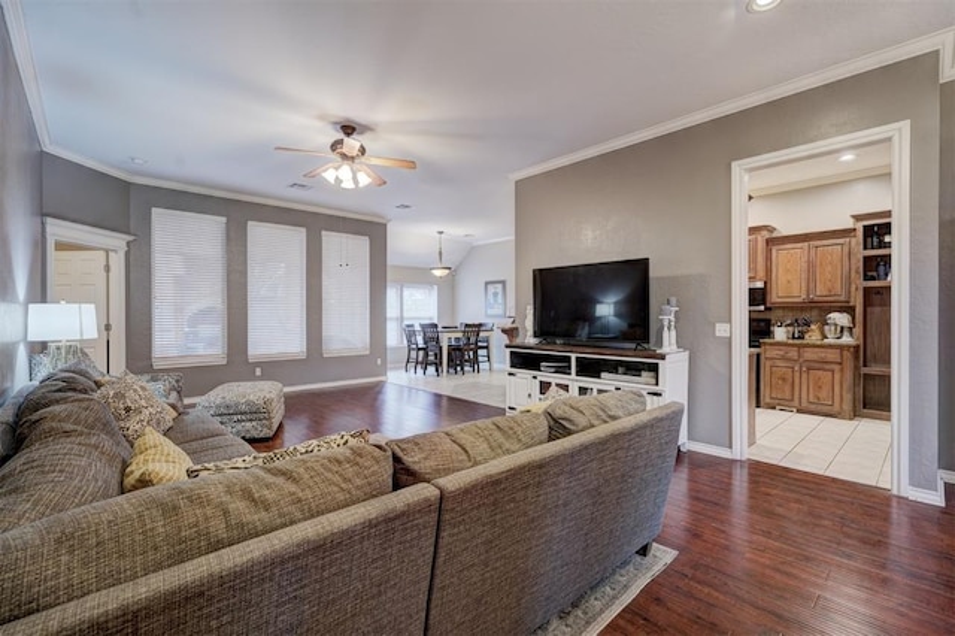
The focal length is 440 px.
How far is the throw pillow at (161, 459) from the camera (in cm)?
134.7
